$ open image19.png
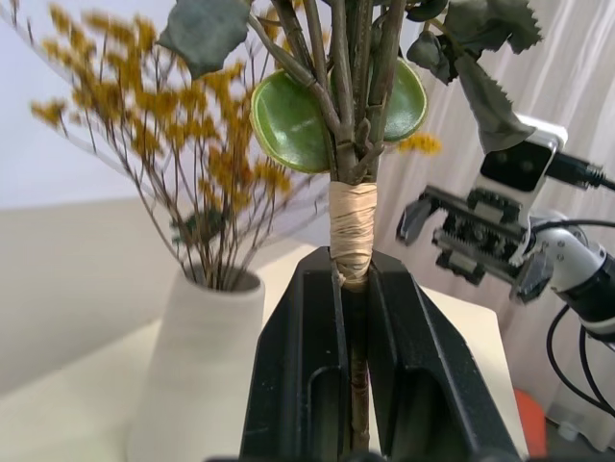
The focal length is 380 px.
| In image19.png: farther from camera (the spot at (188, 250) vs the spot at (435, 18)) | The spot at (188, 250) |
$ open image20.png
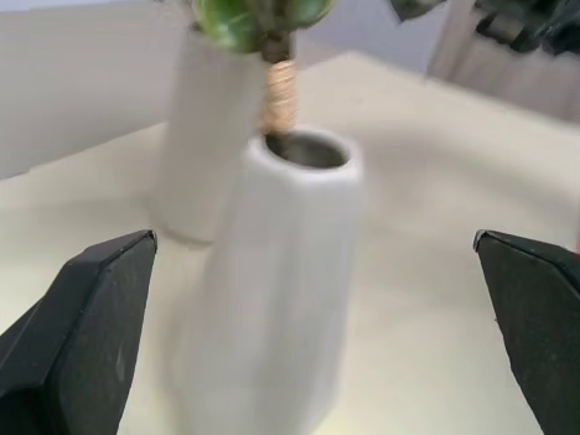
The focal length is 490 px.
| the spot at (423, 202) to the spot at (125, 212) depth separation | 3.7 inches |
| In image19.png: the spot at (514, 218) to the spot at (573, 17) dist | 53.3 inches |
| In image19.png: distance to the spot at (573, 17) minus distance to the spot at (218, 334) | 38.0 inches |
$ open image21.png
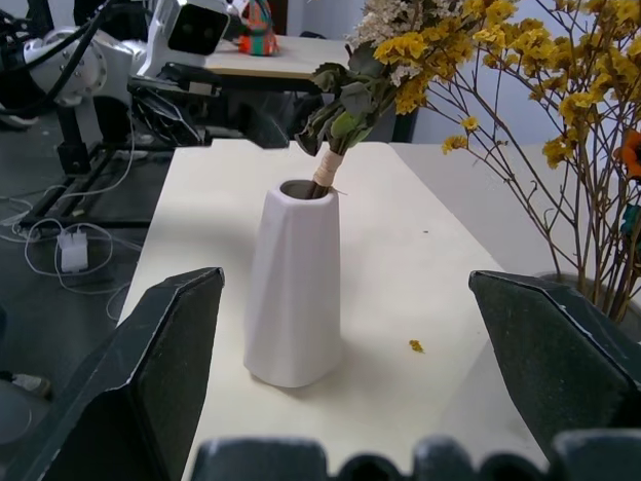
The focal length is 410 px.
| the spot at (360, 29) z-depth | 7.7 inches |
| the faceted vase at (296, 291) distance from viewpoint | 10.2 inches |
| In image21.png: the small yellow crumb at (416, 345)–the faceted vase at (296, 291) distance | 5.8 inches |
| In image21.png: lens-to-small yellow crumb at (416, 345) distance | 13.9 inches |
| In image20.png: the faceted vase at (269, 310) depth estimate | 6.8 inches |
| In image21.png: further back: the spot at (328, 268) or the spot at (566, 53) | The spot at (328, 268) |
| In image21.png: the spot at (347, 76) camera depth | 8.0 inches |
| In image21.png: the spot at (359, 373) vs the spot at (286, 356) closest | The spot at (286, 356) |
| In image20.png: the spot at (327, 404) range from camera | 9.7 inches |
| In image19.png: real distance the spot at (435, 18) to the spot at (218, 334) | 7.3 inches |
